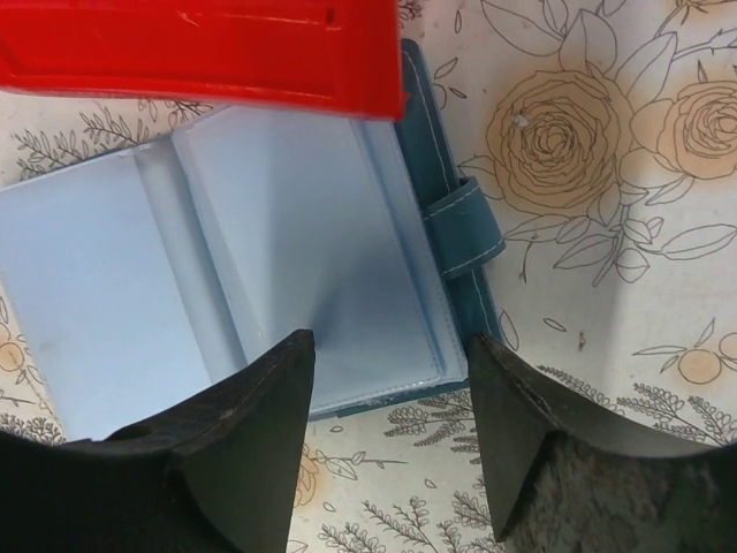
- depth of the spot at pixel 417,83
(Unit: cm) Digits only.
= 14.3
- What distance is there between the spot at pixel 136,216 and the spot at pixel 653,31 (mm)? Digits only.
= 162
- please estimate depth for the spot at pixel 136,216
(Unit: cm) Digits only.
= 16.3
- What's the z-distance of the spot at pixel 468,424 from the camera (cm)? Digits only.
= 15.8
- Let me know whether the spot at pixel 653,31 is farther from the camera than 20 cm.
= No.
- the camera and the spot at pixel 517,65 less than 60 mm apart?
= No.
